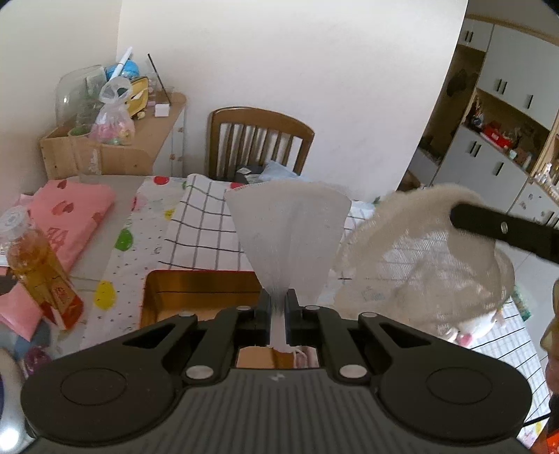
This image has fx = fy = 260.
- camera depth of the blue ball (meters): 0.757
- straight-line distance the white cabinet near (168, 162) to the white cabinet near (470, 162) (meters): 2.584
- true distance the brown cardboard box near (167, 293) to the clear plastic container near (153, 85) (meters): 0.906
